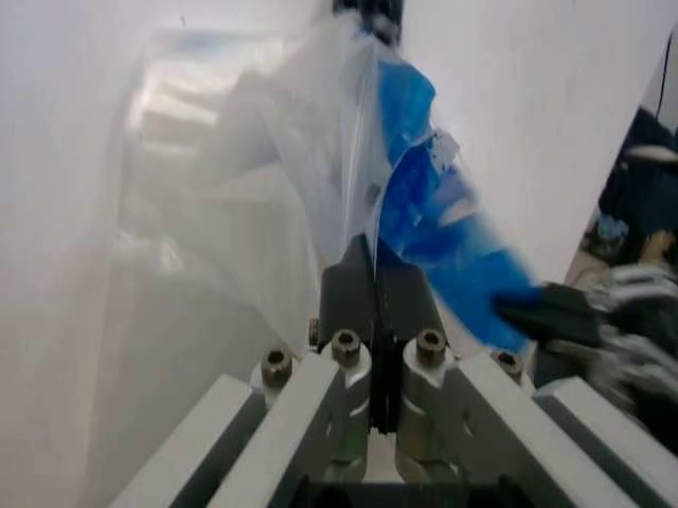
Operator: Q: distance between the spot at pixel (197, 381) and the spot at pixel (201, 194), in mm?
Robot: Roughly 111mm.
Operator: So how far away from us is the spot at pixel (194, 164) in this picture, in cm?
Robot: 22.1cm from the camera.
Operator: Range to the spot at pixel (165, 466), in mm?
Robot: Estimated at 60mm.
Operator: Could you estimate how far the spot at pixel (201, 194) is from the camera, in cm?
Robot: Its depth is about 22.8cm.
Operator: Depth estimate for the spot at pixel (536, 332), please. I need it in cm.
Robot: About 20.6cm from the camera.
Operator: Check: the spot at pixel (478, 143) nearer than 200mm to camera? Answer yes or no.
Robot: No.
